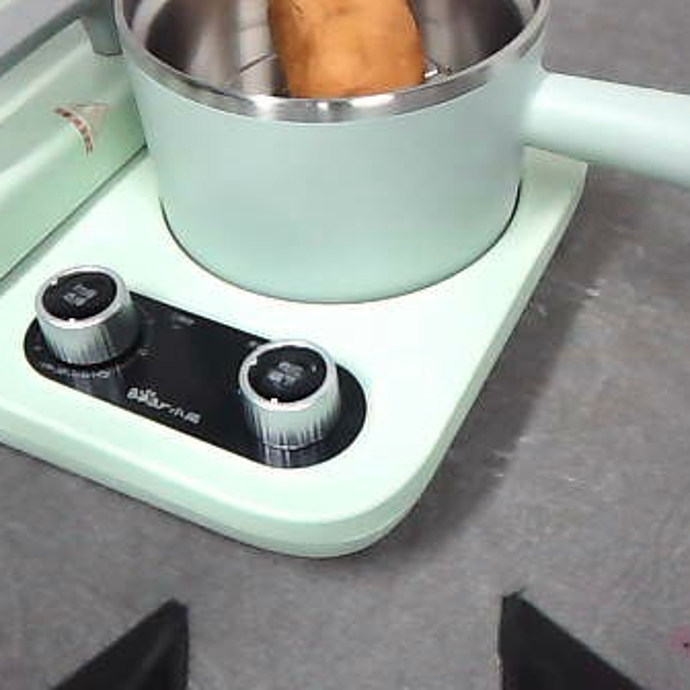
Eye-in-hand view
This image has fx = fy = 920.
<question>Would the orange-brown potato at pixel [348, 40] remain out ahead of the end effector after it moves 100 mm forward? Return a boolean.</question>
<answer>true</answer>
